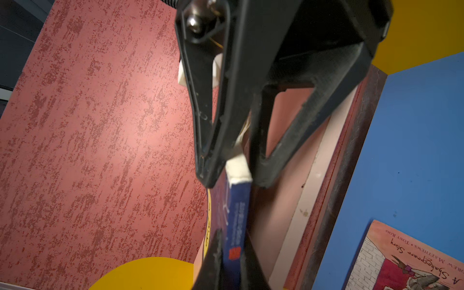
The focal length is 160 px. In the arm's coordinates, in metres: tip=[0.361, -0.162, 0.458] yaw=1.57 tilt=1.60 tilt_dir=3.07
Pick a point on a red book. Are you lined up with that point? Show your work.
Red book: pixel (414, 263)
Spot straight below the gripper: right of the image
Offset right in the image ≈ -0.023 m
Offset up in the image ≈ 0.079 m
Image right, in the arm's axes = (cos(yaw), sin(yaw)) = (cos(1.57), sin(1.57)) = (0.001, 1.000)
Image up, in the arm's axes = (-sin(yaw), cos(yaw)) = (-1.000, 0.001)
Move = offset right · image right + offset up · image up = -0.023 · (0.001, 1.000) + 0.079 · (-1.000, 0.001) = (-0.079, -0.023) m
Goal = tip + move = (0.361, -0.162) + (-0.079, -0.023) = (0.282, -0.185) m
Distance to move = √((-0.079)² + (-0.023)²) = 0.082 m
Lined up (within 0.02 m)? 0.082 ≥ 0.02, so no
